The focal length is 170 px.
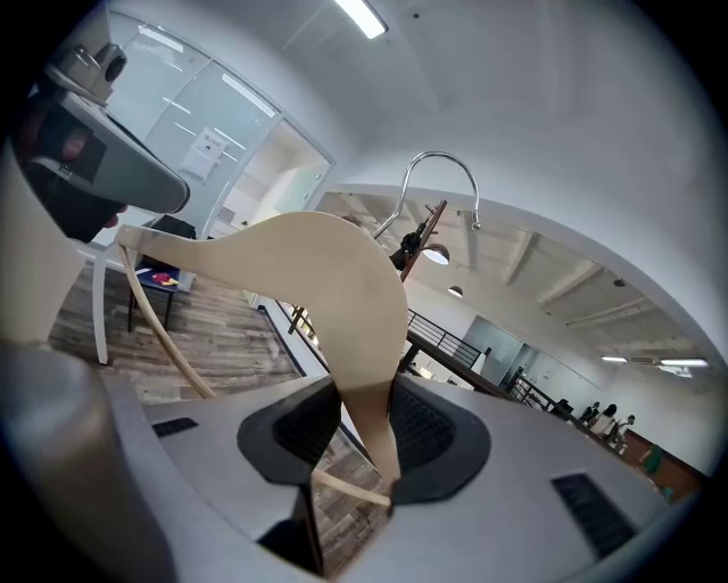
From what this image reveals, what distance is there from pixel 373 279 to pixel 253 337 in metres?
2.157

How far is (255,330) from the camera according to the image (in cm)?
187.1

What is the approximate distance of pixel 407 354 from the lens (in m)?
1.223

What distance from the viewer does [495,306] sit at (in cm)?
493.7

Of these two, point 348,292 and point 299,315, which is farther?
point 299,315

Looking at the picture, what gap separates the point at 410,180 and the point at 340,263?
1927 millimetres

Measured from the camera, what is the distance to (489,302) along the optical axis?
5063mm

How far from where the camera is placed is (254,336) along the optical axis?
1763 mm

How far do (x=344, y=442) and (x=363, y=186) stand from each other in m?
2.739

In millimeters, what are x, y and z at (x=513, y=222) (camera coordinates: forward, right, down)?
(1106, 1215, -550)

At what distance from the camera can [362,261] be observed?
9.3 cm

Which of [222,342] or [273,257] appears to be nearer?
[273,257]

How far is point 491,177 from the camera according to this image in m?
1.111

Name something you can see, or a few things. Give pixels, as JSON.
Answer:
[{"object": "hook", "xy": [435, 154]}]

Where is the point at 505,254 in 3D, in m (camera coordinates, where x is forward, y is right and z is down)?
(3.719, 3.641, -0.911)

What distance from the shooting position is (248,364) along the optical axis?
1331mm

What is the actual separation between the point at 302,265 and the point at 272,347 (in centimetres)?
208.3

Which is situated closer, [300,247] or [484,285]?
[300,247]
